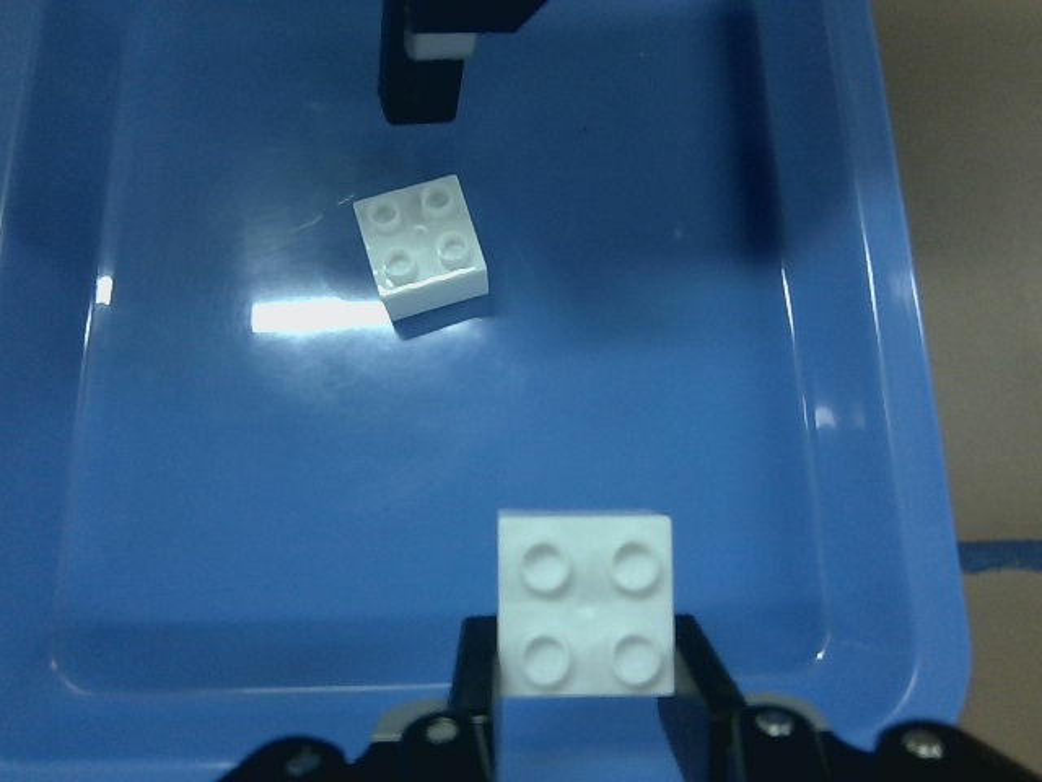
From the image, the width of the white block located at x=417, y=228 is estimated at 3 centimeters.
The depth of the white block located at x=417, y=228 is 22 centimeters.
